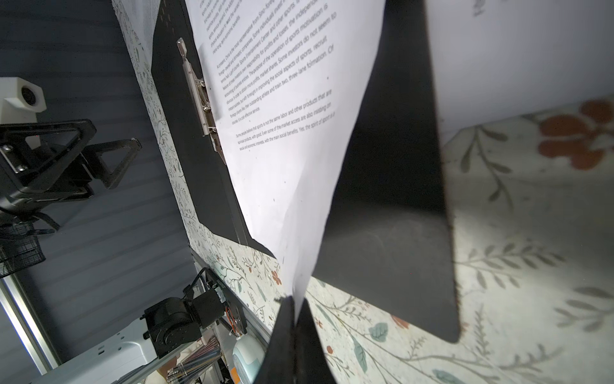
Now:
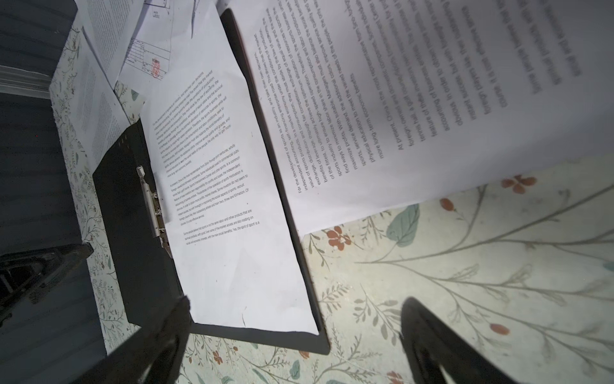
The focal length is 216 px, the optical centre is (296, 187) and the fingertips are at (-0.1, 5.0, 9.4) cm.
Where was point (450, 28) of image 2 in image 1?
out of view
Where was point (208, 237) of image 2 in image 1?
[266, 140]
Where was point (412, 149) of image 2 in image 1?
out of view
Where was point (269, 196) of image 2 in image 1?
[364, 52]
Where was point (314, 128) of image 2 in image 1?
out of view
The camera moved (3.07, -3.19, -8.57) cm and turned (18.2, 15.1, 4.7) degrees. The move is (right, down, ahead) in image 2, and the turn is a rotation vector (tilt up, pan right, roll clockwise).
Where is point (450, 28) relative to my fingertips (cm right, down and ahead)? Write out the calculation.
Match in image 1: out of view, so can't triangulate
Depth by eye: about 11.9 cm
Right of the camera: about 8.5 cm
Down from the camera: about -8.2 cm
From the fingertips = (right, down, depth) - fingertips = (8.5, -8.2, 11.9) - (-0.1, 5.0, 9.4) = (8.6, -13.2, 2.5) cm
Between the fingers? no
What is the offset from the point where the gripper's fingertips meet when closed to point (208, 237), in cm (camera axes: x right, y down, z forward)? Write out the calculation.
Match in image 1: (266, 140)
Lens distortion: small, but non-square pixels can throw off triangulation
Depth by eye: about 25.9 cm
Right of the camera: about -10.5 cm
Down from the camera: about 5.6 cm
From the fingertips = (right, down, depth) - fingertips = (-10.5, 5.6, 25.9) - (-0.1, 5.0, 9.4) = (-10.4, 0.6, 16.5) cm
Between the fingers? no
